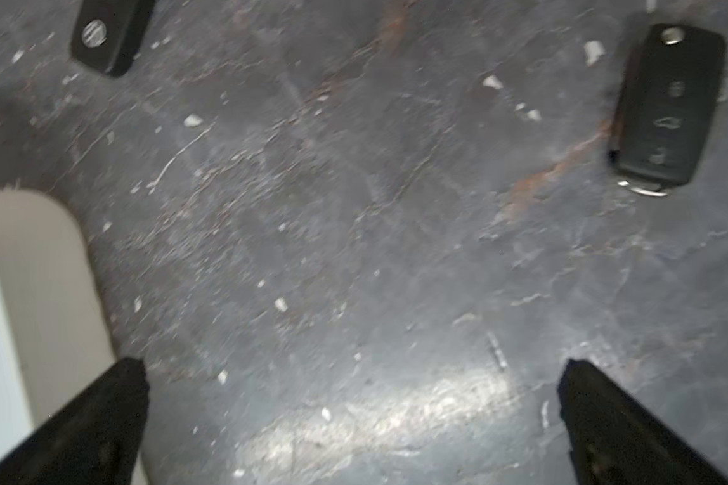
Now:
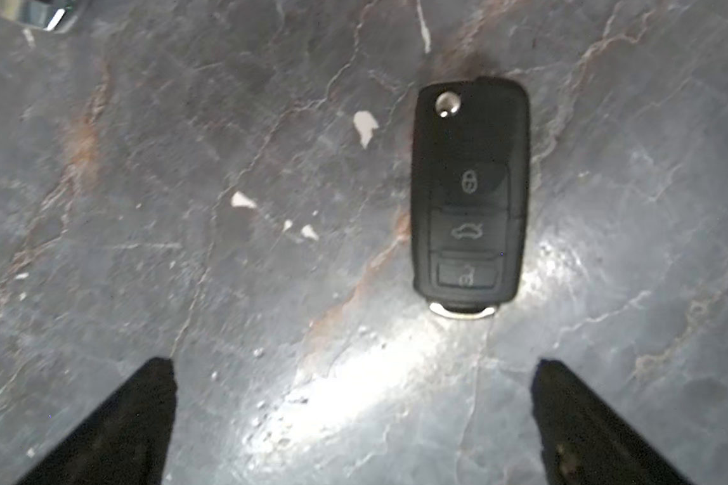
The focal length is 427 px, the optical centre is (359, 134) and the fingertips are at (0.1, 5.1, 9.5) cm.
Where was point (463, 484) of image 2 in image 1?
[605, 341]
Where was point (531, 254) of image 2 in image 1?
[702, 163]
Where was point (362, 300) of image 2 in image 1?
[560, 173]
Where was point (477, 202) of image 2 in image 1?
[679, 104]
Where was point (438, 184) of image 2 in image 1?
[652, 86]
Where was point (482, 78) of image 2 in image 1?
[696, 27]
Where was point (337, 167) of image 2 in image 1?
[566, 74]
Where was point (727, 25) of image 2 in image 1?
out of view
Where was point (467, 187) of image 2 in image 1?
[674, 92]
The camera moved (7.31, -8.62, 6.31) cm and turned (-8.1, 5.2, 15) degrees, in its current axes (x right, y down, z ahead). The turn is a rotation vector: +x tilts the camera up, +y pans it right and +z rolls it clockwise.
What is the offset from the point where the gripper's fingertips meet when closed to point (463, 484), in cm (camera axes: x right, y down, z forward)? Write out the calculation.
In image 1: (605, 341)
Lens distortion: small
With the camera's turn undone = (605, 341) rotated by (8.1, -5.2, -15) degrees = (580, 205)
Shift in y = 205 − 484 = -279 px
Pixels from centre = 205 − 134 = 71 px
Depth = (focal length × move down − pixels from centre × move ahead) ÷ shift = (427 × (-8.62) − 71 × 6.31) ÷ (-279) = (-3680.74 − 448.01) ÷ (-279) = -4128.75 ÷ (-279) = 14.8 cm
Right of the camera ≈ 3.6 cm
Down from the camera ≈ 11.3 cm
Offset = (right, down, depth) − fingertips = (3.6, 11.3, 14.8) − (0.1, 5.1, 9.5) = (3.5, 6.2, 5.3) cm
If I closed now, would that point be between the fingertips? no
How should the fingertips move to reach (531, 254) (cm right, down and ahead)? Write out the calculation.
In image 1: (702, 163)
Lens distortion: small
With the camera's turn undone = (702, 163) rotated by (8.1, -5.2, -15) degrees = (636, 23)
Shift in y = 23 − 254 = -231 px
Pixels from centre = 23 − 134 = -111 px
Depth = (focal length × move down − pixels from centre × move ahead) ÷ shift = (427 × (-8.62) − (-111) × 6.31) ÷ (-231) = (-3680.74 − (-700.41)) ÷ (-231) = -2980.33 ÷ (-231) = 12.9 cm
Right of the camera ≈ 5.2 cm
Down from the camera ≈ 3.4 cm
Offset = (right, down, depth) − fingertips = (5.2, 3.4, 12.9) − (0.1, 5.1, 9.5) = (5.1, -1.7, 3.4) cm
If I closed now, would that point be between the fingertips? no
